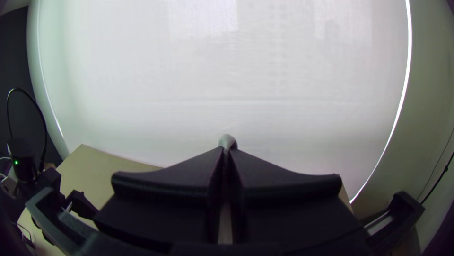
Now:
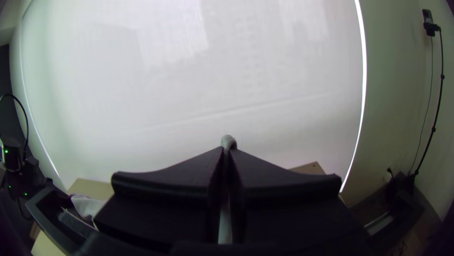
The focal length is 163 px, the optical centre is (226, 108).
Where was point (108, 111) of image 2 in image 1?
[121, 80]
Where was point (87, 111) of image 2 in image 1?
[99, 76]
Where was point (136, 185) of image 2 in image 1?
on the gripper
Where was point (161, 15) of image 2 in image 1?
out of view
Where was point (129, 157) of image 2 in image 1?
[138, 132]
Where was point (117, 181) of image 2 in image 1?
on the gripper
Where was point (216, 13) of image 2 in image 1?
out of view
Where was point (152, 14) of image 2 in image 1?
out of view
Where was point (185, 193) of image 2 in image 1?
on the gripper
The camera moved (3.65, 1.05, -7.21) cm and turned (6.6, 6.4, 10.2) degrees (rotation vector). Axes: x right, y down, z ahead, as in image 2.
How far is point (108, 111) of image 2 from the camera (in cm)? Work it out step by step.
In image 1: (121, 80)
Lens distortion: too large to triangulate
Depth by eye ≈ 47.2 cm
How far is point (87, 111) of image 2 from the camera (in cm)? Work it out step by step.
In image 1: (99, 76)
Lens distortion: too large to triangulate
Depth by eye ≈ 46.8 cm
